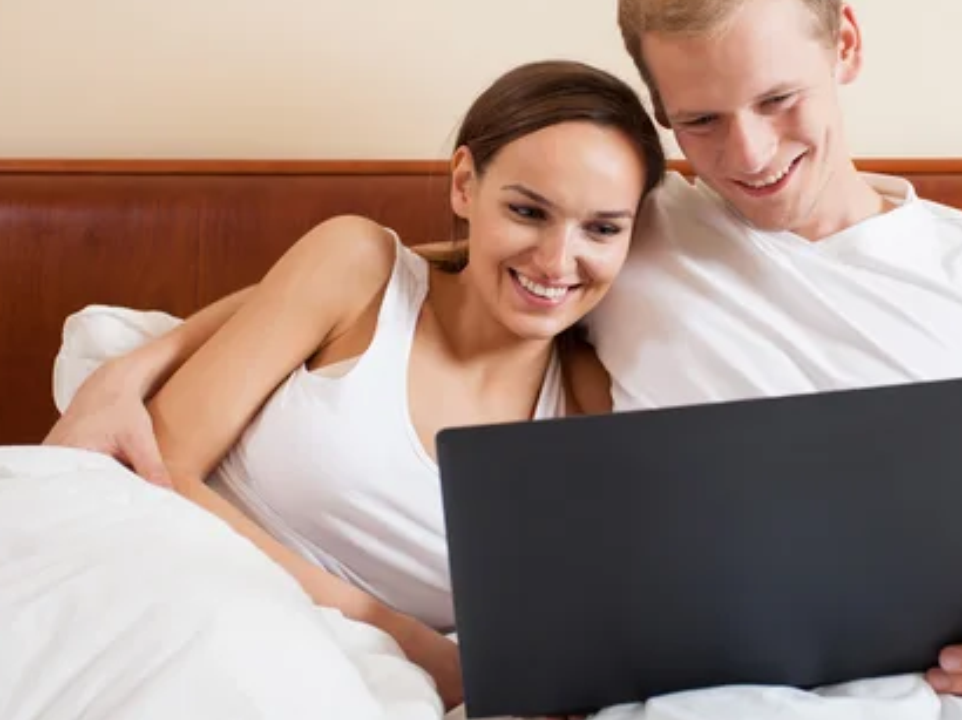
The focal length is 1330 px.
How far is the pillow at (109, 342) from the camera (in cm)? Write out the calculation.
Edge pixels: (57, 410), (179, 318)
Physical size ≈ 17.9 cm
Apparent size = √((179 - 57)² + (410 - 318)²) = 153 px
Distance from the camera = focal length · physical size / apparent size = 1330 · 17.9 / 153 = 155.6 cm
